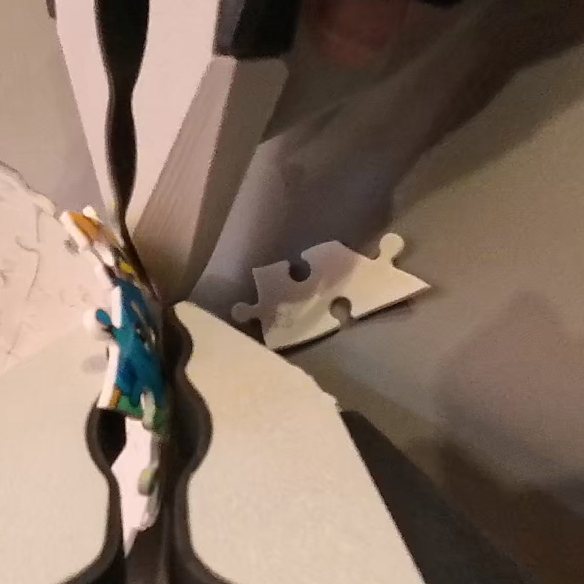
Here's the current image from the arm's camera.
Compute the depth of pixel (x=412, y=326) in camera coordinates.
Around 6.0 inches
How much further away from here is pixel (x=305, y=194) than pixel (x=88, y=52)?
Around 1.8 inches
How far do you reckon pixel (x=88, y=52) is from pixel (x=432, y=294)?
Around 3.7 inches
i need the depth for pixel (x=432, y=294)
Around 6.0 inches
